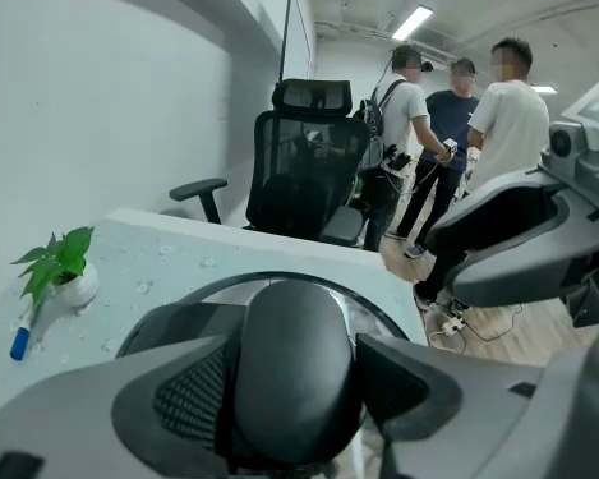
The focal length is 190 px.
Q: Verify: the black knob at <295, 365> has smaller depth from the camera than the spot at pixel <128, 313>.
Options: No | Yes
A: Yes
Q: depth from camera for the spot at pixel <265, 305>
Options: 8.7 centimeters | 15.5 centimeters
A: 8.7 centimeters
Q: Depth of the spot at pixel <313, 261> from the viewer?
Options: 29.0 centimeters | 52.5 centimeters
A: 29.0 centimeters
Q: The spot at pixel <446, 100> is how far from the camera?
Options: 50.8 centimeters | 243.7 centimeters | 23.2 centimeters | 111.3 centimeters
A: 111.3 centimeters
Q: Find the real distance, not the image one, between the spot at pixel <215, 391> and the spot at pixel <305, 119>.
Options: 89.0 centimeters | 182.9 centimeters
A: 89.0 centimeters
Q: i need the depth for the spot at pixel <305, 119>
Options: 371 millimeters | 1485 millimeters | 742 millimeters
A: 742 millimeters
